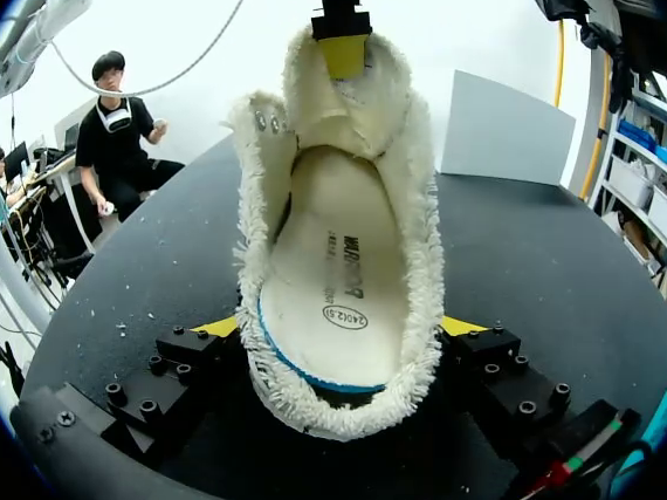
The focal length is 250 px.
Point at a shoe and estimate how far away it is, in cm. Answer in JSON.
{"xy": [341, 253], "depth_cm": 12.2}
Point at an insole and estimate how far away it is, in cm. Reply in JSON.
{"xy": [332, 306], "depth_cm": 8.9}
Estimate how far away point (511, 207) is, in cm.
23.6
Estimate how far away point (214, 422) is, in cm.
7.1
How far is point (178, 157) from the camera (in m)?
1.48
